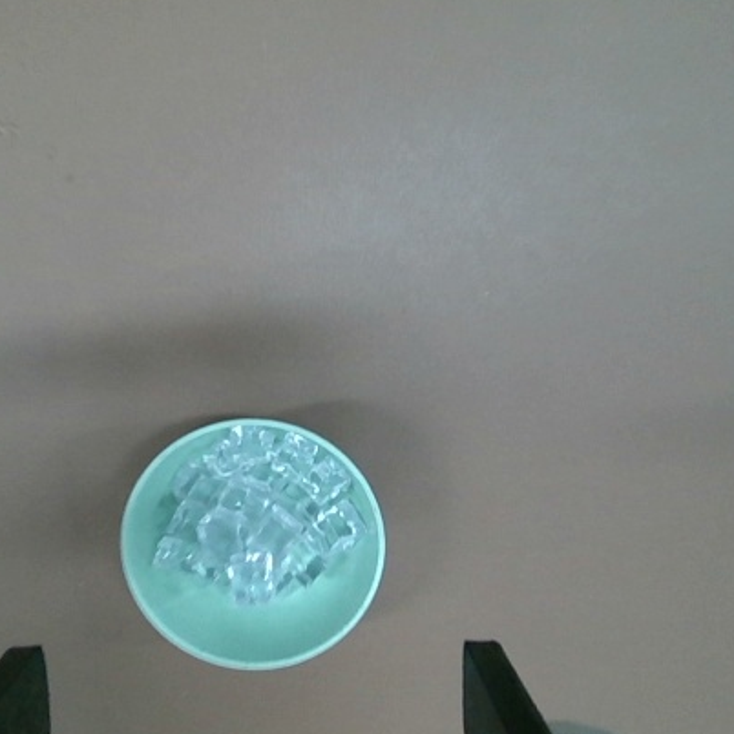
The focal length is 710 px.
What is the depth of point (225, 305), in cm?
38.9
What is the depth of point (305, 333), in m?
0.391
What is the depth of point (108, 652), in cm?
42.7
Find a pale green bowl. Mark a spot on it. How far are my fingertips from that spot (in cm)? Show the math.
Where the fingertips would meet: at (255, 656), depth ≈ 16.4 cm
Pale green bowl: at (283, 632), depth ≈ 37.9 cm
Forward = object depth - fingertip depth = 37.9 - 16.4 = 21.5 cm
Right of the fingertips ≈ 0.1 cm
Down from the fingertips ≈ 6.6 cm
Straight-line distance = sqrt(forward^2 + right^2 + down^2) = sqrt(21.5^2 + 0.1^2 + 6.6^2) = 22.5 cm
